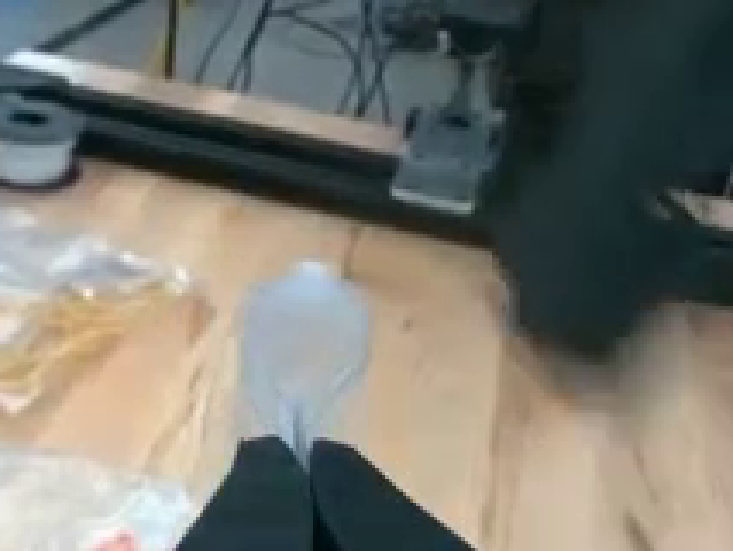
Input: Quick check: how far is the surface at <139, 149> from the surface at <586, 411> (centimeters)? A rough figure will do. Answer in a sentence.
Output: The Euclidean distance from the surface at <139, 149> to the surface at <586, 411> measures 33 cm.
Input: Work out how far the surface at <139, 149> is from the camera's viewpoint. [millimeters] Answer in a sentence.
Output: Measured from the camera, the surface at <139, 149> is 700 mm away.
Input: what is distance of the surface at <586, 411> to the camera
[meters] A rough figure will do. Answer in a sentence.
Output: The distance between the lens and the surface at <586, 411> is 0.54 m.
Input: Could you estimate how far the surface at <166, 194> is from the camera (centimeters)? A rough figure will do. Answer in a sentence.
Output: From the lens, the surface at <166, 194> is about 68 cm away.
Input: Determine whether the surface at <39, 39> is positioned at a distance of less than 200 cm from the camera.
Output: no
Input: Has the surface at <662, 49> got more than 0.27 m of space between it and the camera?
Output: no
